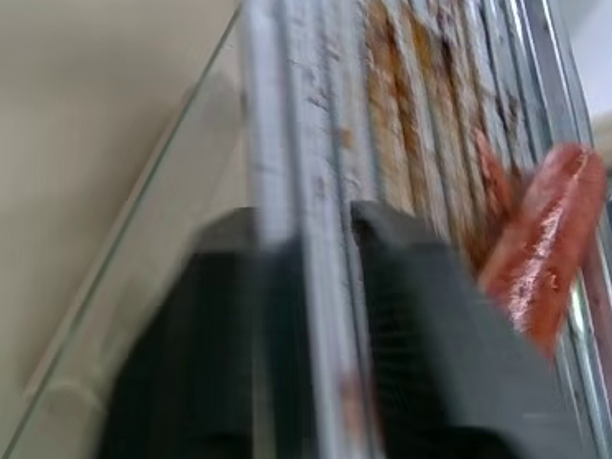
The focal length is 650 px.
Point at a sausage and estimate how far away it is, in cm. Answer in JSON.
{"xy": [543, 241], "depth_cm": 14.0}
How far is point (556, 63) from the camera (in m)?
0.212
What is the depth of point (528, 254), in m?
0.137
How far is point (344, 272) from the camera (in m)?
0.094
